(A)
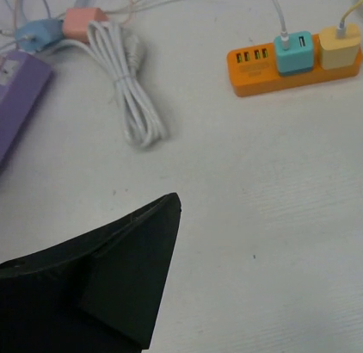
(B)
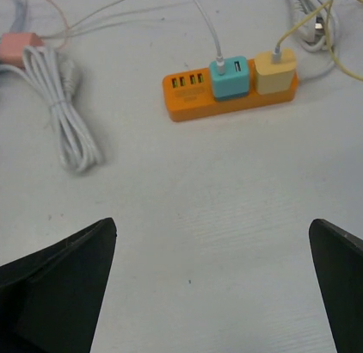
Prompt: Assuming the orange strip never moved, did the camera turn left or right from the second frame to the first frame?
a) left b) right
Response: a

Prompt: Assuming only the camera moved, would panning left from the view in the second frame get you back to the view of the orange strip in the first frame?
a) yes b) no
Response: a

